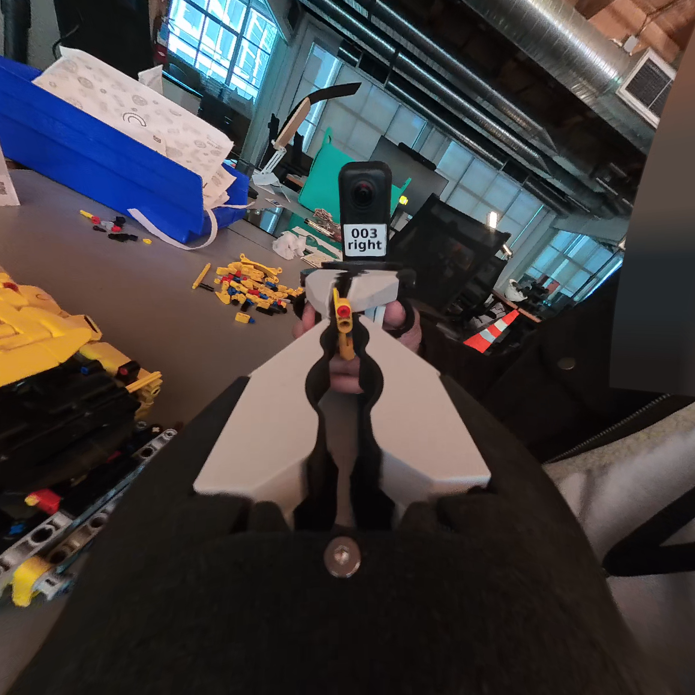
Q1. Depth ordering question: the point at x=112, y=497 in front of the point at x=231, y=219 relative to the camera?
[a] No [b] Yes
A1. [b]

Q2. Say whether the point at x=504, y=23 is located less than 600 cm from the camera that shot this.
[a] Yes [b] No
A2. [a]

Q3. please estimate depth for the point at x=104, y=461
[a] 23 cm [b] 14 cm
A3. [b]

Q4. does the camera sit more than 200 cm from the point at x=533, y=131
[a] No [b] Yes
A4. [b]

